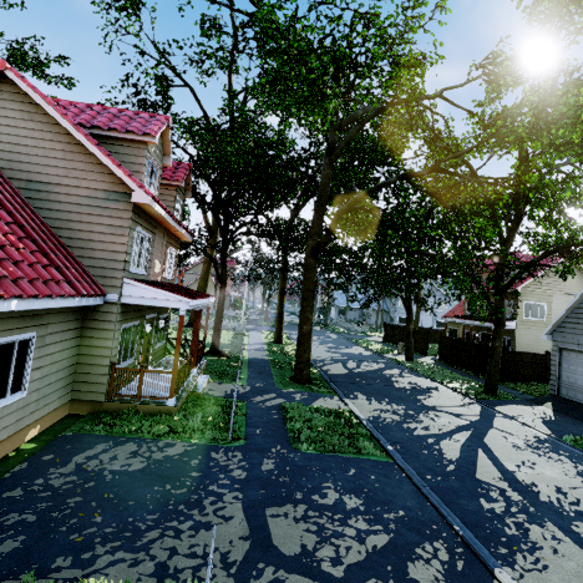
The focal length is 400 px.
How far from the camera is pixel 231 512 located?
7.49 meters

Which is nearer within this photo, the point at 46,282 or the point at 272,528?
the point at 272,528

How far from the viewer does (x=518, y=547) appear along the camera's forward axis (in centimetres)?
748

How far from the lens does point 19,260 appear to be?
8.22m

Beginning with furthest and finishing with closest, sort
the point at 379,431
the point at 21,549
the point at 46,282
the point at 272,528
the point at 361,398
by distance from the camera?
1. the point at 361,398
2. the point at 379,431
3. the point at 46,282
4. the point at 272,528
5. the point at 21,549

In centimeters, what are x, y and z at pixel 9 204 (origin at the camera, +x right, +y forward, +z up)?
(-694, 991, 217)

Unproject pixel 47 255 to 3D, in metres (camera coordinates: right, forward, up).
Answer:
(-5.89, 9.82, 0.90)

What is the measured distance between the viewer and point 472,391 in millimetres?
20953

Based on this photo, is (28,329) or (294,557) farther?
(28,329)

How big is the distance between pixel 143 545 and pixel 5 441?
4.45 m

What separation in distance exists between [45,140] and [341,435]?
12387 mm

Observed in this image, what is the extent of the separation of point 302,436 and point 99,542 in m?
6.15

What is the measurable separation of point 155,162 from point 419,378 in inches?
762

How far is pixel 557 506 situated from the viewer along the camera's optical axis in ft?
30.3

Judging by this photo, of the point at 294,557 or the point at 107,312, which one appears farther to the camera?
the point at 107,312

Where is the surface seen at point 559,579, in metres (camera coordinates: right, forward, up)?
(4.34, 6.67, -4.62)

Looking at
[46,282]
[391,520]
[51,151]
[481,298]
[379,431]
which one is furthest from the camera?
[481,298]

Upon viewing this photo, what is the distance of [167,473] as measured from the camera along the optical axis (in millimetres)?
8573

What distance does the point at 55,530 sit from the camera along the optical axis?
6.38 meters

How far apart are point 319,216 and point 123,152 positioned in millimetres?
9156

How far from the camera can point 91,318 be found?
11640 millimetres

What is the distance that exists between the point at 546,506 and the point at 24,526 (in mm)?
10196

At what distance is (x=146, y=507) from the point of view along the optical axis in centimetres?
726
